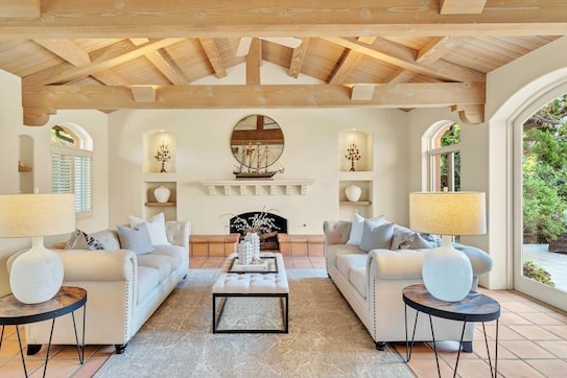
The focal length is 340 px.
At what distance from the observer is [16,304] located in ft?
6.67

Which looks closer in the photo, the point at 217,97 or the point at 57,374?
the point at 57,374

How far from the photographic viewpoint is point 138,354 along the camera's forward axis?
97.6 inches

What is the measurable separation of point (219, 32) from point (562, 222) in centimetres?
392

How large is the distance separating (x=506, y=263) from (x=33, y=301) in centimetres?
500

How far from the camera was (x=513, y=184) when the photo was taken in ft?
14.3

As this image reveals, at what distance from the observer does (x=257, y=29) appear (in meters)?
2.42

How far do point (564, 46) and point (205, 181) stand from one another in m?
5.33

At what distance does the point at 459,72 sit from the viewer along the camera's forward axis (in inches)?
177

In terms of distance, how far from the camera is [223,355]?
2.50 metres

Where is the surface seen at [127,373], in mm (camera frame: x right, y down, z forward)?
(-1074, 1269, 2226)

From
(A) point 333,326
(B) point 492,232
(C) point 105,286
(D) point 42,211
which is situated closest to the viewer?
(D) point 42,211

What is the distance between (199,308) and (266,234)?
11.1 ft

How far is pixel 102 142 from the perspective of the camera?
6244 millimetres

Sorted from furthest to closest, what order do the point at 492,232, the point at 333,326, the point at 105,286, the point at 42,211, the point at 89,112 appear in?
the point at 89,112
the point at 492,232
the point at 333,326
the point at 105,286
the point at 42,211

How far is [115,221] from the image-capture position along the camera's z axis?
648 centimetres

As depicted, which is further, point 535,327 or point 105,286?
point 535,327

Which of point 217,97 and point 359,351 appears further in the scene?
point 217,97

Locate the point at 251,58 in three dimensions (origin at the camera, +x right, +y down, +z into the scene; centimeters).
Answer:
(-45, -176, 460)

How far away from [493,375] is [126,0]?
3553mm

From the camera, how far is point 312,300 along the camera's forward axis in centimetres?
378

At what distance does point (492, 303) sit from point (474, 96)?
10.2ft

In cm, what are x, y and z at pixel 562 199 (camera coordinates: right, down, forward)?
(291, 12, 372)
